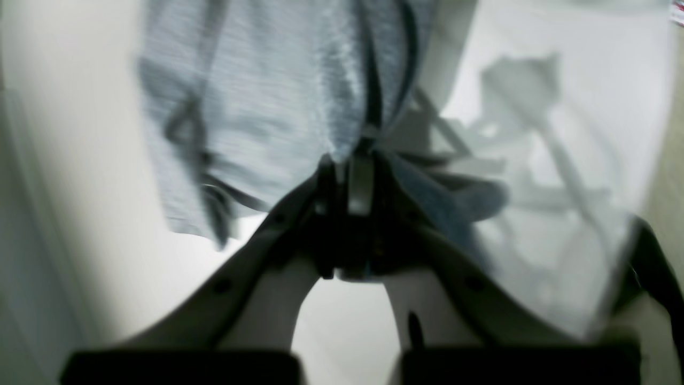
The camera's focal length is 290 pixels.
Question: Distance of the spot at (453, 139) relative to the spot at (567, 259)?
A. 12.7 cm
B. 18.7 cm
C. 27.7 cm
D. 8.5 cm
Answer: A

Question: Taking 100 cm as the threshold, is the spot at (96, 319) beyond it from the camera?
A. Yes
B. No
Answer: B

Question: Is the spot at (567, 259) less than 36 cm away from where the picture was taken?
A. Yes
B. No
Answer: A

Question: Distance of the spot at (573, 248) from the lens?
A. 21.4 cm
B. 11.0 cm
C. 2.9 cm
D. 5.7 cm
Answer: A

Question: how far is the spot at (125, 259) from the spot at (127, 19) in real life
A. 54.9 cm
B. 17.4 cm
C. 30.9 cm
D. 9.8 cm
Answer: C

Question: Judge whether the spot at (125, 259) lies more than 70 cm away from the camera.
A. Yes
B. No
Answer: B

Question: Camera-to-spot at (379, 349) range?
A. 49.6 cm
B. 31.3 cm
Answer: B

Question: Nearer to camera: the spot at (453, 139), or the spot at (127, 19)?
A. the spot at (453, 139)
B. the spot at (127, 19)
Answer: A

